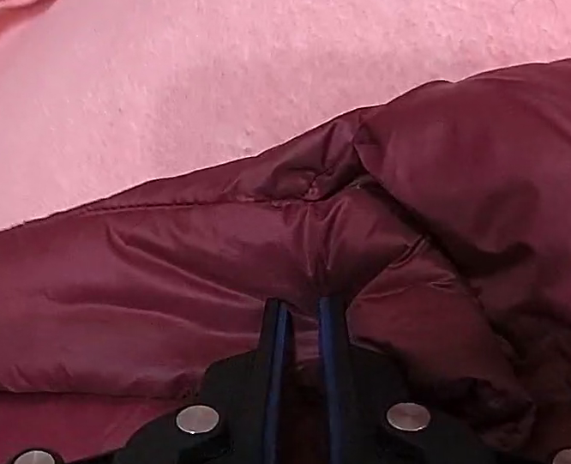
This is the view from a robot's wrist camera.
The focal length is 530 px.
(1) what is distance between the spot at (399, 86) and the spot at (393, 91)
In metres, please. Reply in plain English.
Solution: 0.002 metres
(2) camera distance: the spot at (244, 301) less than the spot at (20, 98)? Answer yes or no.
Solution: yes
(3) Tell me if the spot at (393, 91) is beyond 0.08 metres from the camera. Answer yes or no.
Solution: yes
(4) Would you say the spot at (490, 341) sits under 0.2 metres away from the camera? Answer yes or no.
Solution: yes
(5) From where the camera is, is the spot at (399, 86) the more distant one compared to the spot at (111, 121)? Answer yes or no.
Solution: no
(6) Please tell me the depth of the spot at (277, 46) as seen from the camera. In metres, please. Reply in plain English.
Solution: Roughly 0.161 metres.
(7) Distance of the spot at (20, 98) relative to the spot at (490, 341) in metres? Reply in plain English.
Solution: Roughly 0.233 metres in a straight line.
